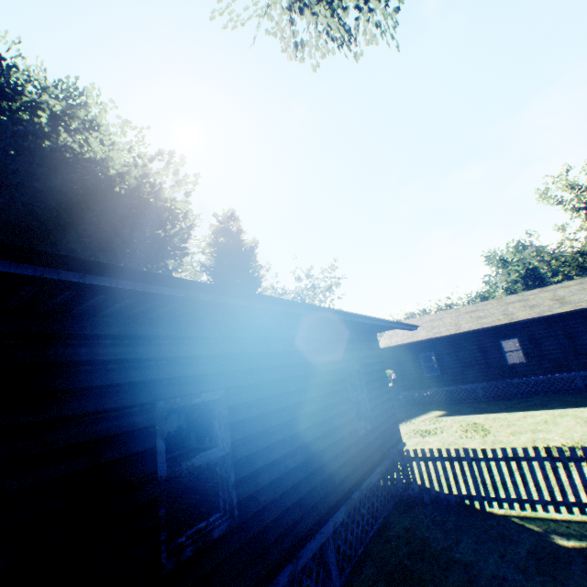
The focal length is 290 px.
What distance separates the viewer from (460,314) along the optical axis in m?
22.9

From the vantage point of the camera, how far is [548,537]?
537 centimetres

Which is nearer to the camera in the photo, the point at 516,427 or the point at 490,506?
the point at 490,506

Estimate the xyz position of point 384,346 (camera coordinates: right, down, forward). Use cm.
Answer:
(677, 391, 2178)

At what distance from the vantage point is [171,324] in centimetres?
369

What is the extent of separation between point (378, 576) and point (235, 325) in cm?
507

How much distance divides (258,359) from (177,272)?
19.8 m

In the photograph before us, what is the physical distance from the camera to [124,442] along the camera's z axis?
2.89m

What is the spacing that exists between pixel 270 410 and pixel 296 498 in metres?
1.43

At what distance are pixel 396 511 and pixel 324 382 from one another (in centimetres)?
398

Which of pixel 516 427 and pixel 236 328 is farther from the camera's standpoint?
pixel 516 427

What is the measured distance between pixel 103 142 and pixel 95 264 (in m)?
30.8

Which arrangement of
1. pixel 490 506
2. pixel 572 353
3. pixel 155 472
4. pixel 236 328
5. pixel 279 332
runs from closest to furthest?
pixel 155 472 → pixel 236 328 → pixel 279 332 → pixel 490 506 → pixel 572 353

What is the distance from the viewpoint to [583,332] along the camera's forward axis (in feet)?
55.1

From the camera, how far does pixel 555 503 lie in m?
5.94

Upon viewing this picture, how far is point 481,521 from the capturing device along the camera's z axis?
20.3ft

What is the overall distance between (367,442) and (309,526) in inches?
116

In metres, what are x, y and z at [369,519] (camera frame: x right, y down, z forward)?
(1.65, 4.93, 6.41)

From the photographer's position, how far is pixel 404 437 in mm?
13727

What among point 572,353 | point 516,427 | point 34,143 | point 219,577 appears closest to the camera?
point 219,577

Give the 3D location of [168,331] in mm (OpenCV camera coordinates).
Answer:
(-1550, 471, 3633)

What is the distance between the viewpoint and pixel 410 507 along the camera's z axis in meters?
7.25

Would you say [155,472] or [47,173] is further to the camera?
[47,173]
